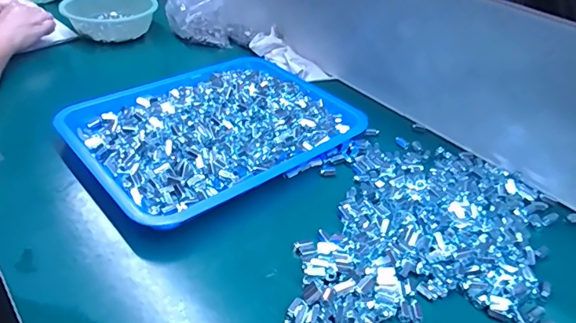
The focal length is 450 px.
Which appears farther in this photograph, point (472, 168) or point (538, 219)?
point (472, 168)

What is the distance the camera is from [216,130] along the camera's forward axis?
0.63 meters

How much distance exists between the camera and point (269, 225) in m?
0.54

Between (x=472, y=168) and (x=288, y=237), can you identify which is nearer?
(x=288, y=237)

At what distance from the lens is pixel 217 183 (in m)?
0.56

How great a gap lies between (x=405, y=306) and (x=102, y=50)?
0.79 m

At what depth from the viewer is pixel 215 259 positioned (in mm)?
489

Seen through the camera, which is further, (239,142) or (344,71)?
(344,71)

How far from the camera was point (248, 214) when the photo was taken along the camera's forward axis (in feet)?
1.80

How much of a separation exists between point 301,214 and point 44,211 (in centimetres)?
30.5

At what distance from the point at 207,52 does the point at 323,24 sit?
0.846 feet

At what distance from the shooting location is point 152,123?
0.61 m

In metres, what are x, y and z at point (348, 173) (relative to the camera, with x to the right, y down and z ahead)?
(0.084, 0.017, 0.619)

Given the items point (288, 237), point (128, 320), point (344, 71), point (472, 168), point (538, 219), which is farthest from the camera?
point (344, 71)

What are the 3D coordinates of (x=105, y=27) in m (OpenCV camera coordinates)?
(-0.363, -0.267, 0.888)

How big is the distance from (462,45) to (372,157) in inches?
8.39

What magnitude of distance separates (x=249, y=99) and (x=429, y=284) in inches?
14.94

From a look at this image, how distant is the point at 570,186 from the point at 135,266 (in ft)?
1.81

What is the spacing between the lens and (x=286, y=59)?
33.74 inches

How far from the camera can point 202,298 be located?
452 mm

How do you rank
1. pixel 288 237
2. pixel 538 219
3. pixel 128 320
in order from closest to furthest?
pixel 128 320 < pixel 288 237 < pixel 538 219

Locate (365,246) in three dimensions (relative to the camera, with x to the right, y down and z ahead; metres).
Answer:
(0.086, 0.095, 0.498)

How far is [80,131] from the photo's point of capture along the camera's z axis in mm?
641
